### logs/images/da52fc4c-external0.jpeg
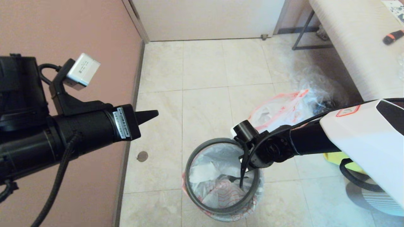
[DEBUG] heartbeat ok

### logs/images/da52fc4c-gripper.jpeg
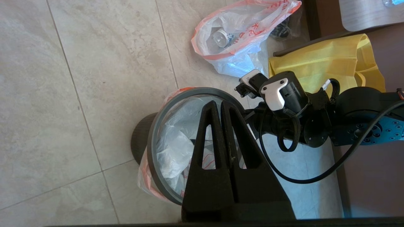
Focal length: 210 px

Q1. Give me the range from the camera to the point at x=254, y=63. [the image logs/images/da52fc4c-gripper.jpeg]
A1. The camera is 0.740 m from the point at x=254, y=63.

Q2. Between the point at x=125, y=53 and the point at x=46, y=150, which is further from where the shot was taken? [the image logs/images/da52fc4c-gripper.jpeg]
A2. That's the point at x=125, y=53.

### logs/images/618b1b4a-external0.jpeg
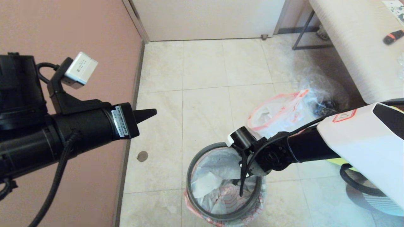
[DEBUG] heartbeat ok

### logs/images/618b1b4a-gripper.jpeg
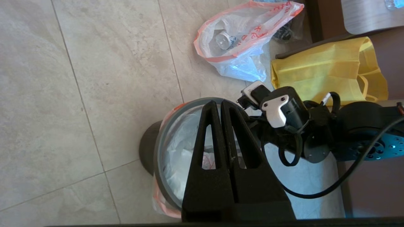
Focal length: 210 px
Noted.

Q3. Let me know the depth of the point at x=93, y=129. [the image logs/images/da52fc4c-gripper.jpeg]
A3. The depth is 0.599 m.

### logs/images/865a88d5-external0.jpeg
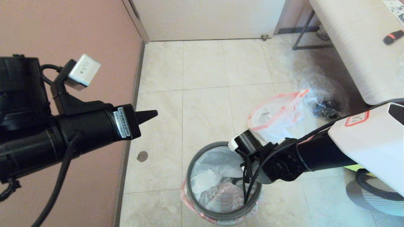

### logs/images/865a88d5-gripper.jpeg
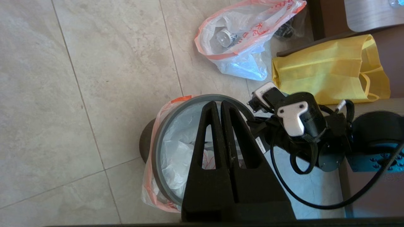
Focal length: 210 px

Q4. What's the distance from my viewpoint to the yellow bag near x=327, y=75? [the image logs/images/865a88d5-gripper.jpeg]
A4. Its depth is about 0.780 m.

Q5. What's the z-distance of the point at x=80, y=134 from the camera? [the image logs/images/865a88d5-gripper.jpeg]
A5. 0.580 m.

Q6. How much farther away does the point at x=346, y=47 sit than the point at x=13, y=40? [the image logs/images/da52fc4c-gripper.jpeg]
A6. Depth difference is 0.146 m.

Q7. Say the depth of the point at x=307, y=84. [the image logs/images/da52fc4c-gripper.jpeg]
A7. Around 0.847 m.

